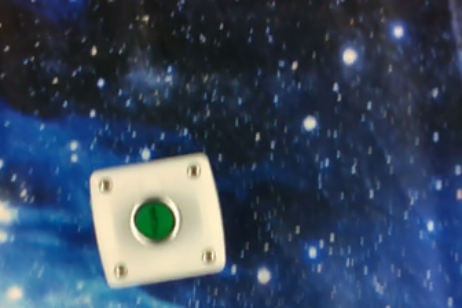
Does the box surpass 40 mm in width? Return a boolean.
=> True
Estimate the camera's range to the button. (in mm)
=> 362 mm.
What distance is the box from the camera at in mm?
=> 370 mm.
